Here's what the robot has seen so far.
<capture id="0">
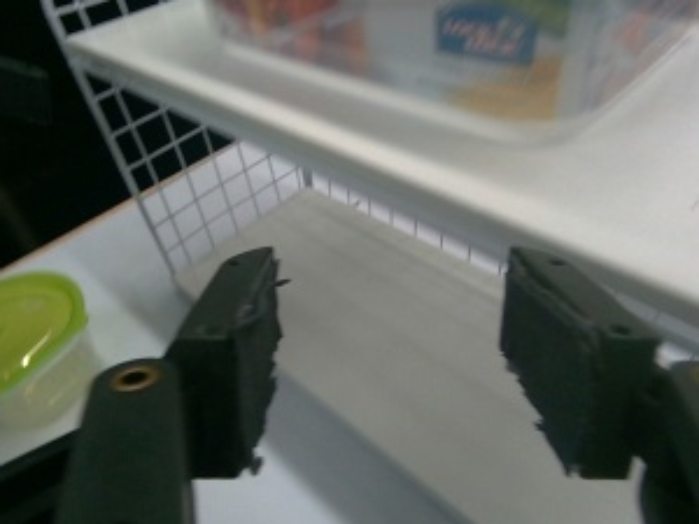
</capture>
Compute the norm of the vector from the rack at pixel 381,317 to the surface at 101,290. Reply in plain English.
It comes to 24.5 cm.

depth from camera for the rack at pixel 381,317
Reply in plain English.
That's 35.1 cm.

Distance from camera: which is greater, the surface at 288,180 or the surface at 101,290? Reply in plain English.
The surface at 288,180 is the more distant one.

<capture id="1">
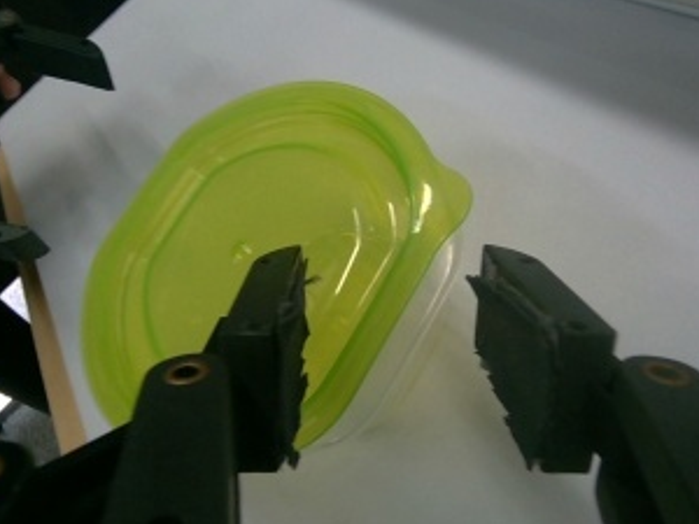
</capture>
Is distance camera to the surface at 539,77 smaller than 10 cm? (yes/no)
no

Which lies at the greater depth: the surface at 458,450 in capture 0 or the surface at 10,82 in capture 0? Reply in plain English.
That would be the surface at 458,450 in capture 0.

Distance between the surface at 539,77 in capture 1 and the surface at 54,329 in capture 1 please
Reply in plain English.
~24.9 cm

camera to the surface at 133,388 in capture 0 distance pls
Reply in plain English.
6.3 cm or so.

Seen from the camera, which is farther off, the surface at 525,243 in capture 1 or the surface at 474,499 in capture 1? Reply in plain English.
The surface at 525,243 in capture 1 is the farther one.

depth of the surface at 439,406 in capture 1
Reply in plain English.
Approximately 15.2 cm.

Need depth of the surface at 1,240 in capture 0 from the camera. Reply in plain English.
Looks like 113.8 cm.

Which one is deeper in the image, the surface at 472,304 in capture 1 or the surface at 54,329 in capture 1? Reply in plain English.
The surface at 54,329 in capture 1 is further.

